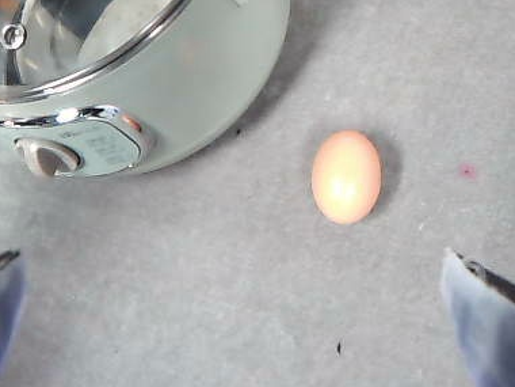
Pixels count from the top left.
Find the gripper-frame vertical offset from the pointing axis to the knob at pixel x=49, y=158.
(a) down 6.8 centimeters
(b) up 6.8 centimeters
(a) down 6.8 centimeters
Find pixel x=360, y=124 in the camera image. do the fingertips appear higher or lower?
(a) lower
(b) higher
(a) lower
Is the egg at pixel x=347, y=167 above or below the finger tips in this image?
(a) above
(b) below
(a) above
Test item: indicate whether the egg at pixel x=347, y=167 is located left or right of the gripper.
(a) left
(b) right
(b) right
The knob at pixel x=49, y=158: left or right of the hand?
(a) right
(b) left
(b) left
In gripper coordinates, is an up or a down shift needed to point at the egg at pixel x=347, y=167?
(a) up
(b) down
(b) down
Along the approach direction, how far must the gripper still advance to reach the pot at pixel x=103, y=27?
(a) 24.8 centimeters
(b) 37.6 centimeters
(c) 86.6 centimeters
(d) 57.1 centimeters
(b) 37.6 centimeters
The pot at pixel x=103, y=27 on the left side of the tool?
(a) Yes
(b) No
(a) Yes
